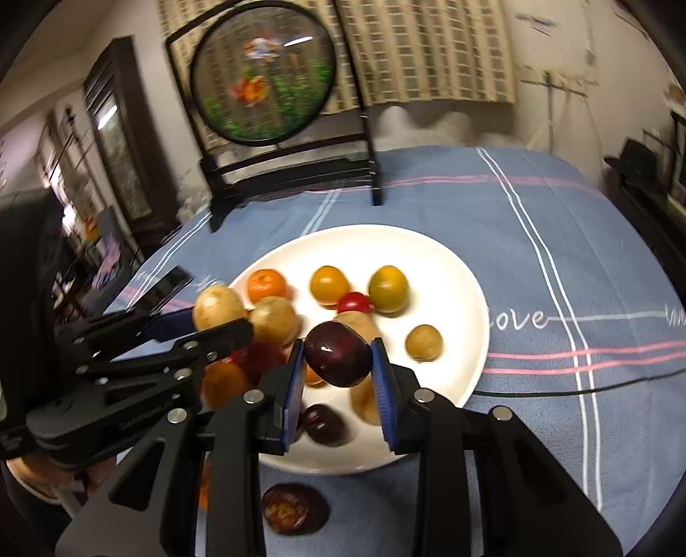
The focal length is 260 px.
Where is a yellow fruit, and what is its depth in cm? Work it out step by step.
Position in the image: (389, 288)
Edges: (388, 265), (388, 312)
Apparent span = 312 - 265 = 47 px
Physical span ≈ 4.0 cm
Distance from the camera = focal length · physical span / apparent span = 260 · 4.0 / 47 = 22.1 cm
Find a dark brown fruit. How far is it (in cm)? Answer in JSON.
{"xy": [291, 499], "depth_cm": 11.7}
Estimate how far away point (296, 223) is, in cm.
41.3
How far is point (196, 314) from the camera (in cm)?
14.8
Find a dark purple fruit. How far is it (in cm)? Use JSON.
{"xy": [337, 352], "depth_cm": 9.9}
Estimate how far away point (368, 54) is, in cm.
69.8
